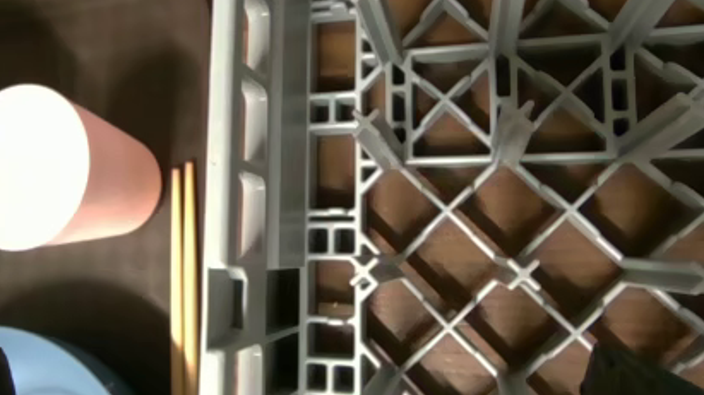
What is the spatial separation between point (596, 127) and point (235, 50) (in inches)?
6.46

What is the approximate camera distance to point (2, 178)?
0.811ft

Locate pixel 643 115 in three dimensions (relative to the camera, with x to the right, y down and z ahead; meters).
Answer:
(0.131, -0.037, 0.262)

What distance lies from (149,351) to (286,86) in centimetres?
16.9

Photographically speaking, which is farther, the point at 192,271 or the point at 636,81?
the point at 192,271

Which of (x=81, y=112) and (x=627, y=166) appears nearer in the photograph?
(x=81, y=112)

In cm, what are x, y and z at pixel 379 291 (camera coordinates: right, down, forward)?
(1.3, 4.8, 28.4)

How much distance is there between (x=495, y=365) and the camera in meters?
0.265

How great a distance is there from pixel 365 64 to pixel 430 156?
59 millimetres

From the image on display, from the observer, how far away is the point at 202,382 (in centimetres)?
19.8

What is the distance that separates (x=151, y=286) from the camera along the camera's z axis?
31.1cm

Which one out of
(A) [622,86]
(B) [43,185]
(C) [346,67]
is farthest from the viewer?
(C) [346,67]

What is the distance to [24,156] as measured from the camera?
247 mm

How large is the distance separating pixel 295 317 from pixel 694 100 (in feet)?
0.625

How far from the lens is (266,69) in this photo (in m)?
0.243

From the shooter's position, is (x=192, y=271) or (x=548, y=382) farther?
(x=192, y=271)

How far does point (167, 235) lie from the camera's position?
0.312 m

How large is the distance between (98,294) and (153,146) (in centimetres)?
9.4

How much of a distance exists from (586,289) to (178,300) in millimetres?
206

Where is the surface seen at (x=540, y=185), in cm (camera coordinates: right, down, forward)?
(8.5, -0.5, 26.2)

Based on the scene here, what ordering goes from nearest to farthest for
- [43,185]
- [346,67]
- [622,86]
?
[43,185], [622,86], [346,67]

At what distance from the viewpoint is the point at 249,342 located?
8.60 inches

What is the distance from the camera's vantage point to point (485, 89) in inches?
10.88
